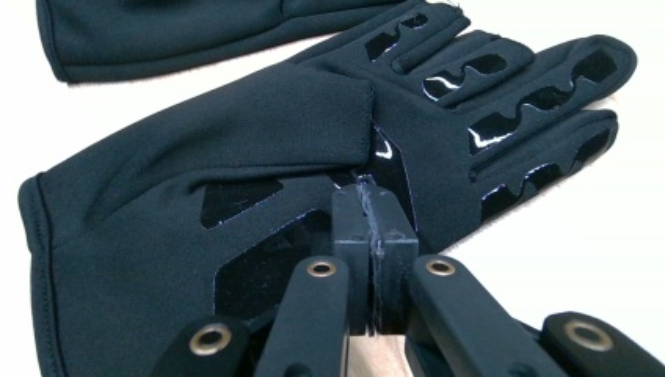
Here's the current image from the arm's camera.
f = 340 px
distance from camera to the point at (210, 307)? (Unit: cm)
I'd estimate 10.4 cm.
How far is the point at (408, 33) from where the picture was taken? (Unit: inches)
Its depth is about 6.9 in.
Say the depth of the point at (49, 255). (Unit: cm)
Close to 12.1 cm.
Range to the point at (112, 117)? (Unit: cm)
16.8 cm.
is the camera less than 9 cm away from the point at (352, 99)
No
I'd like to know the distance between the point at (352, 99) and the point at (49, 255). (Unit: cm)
About 12.9 cm, straight-line.
